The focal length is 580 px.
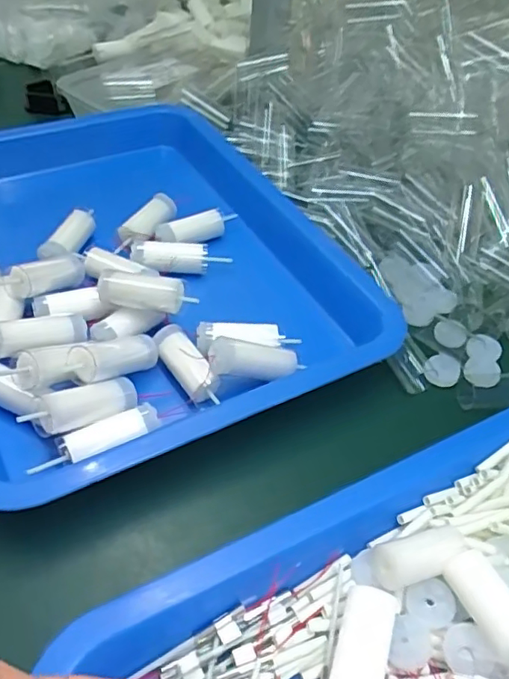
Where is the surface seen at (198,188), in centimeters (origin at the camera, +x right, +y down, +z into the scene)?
(-5.1, -13.7, 53.8)

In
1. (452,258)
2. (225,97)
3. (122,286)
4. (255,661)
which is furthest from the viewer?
(225,97)

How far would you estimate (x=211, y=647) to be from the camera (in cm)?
23.4

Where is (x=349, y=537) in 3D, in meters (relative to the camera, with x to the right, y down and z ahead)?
(0.043, 0.090, 0.263)

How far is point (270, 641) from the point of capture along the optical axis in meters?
0.24

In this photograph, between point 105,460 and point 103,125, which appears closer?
point 105,460

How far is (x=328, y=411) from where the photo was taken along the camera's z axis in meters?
0.33

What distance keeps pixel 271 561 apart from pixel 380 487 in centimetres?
6.3

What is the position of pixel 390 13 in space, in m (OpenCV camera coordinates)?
(0.119, -0.284, 0.519)

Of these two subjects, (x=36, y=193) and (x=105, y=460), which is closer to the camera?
(x=105, y=460)

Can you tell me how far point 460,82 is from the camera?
47.1 centimetres

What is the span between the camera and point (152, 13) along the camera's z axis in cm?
68.4

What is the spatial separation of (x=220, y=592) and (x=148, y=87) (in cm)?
46.8

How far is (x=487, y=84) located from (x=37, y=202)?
377mm

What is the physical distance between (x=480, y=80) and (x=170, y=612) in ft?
1.48

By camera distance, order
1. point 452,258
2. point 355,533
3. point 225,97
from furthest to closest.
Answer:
1. point 225,97
2. point 452,258
3. point 355,533

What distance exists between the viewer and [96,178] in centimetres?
50.8

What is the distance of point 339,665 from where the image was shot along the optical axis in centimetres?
22.3

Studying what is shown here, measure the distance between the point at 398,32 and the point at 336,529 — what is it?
1.510ft

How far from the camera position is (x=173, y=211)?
1.447ft

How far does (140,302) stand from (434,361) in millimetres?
184

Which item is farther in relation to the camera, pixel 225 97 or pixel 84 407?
pixel 225 97

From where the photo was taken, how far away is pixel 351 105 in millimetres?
506
